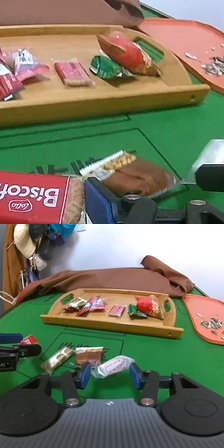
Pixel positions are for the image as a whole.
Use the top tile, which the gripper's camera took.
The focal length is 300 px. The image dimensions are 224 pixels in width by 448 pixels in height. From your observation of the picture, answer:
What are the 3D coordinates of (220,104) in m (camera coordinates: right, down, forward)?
(0.164, -0.011, 0.426)

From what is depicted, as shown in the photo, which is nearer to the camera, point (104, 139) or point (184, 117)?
point (104, 139)

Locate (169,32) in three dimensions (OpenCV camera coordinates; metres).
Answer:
(0.140, -0.180, 0.674)

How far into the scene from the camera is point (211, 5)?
56.06 inches

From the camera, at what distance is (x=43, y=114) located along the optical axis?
0.29 metres

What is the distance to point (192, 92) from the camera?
380 millimetres

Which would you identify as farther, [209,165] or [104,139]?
[104,139]

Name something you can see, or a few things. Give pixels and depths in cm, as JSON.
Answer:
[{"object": "wooden tray", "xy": [29, 113], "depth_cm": 28.5}, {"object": "red Biscoff biscuit pack", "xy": [27, 200], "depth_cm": 14.1}]

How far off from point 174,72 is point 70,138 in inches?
7.80

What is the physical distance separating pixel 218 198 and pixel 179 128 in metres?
0.11

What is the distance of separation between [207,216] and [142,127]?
0.779ft

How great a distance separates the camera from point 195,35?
696 mm

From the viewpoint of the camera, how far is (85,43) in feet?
1.63

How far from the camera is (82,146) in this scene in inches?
11.19

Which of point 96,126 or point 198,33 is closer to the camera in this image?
point 96,126

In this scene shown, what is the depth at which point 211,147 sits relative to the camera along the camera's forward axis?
0.757ft

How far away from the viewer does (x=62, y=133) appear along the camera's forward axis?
0.29 m

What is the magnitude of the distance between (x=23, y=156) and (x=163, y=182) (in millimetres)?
123
